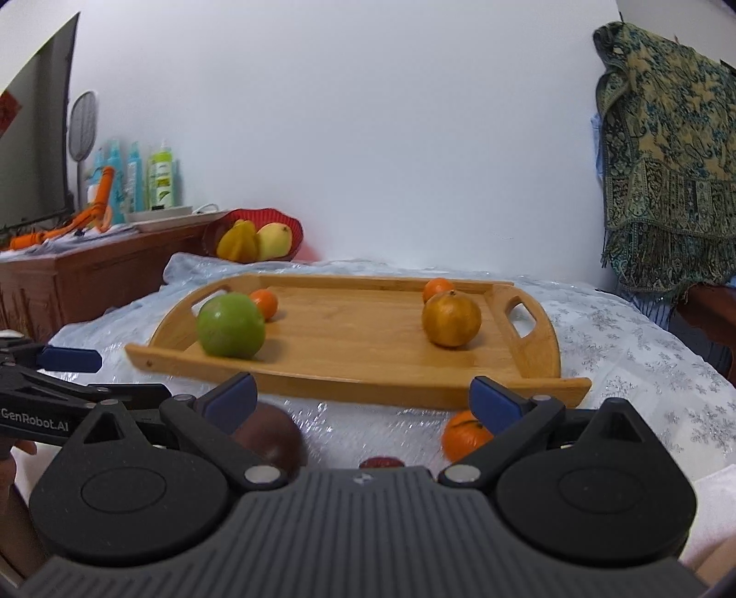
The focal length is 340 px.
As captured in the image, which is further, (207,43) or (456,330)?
(207,43)

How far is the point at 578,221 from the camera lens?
2.159ft

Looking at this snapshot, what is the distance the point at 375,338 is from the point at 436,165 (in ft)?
1.726

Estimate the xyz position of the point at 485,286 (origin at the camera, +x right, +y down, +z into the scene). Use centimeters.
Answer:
(15.5, -1.0, 42.2)

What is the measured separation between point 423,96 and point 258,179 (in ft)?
1.461

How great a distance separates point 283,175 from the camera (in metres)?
0.781

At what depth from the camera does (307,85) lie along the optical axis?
0.704 metres

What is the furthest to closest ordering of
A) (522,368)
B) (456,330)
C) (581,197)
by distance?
(581,197) > (456,330) > (522,368)

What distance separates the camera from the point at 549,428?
7.4 cm

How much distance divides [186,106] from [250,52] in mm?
243

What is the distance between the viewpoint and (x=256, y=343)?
25.9 centimetres

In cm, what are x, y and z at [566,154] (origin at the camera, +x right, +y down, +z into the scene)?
(45.1, -31.3, 62.4)

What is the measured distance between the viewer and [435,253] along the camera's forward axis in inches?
29.82

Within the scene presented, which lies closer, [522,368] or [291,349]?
[522,368]

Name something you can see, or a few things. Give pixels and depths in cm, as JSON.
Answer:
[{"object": "green apple", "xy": [231, 325], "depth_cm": 24.5}, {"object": "wooden tray", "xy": [359, 364], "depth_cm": 27.0}, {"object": "loose tangerine", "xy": [462, 435], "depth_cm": 16.8}, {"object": "red basket", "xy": [255, 239], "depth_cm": 61.8}, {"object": "dark red fruit", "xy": [272, 437], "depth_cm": 15.5}]

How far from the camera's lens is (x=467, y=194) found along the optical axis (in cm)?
70.5

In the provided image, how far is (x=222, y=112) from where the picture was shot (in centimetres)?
76.2

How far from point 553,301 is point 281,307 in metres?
0.370
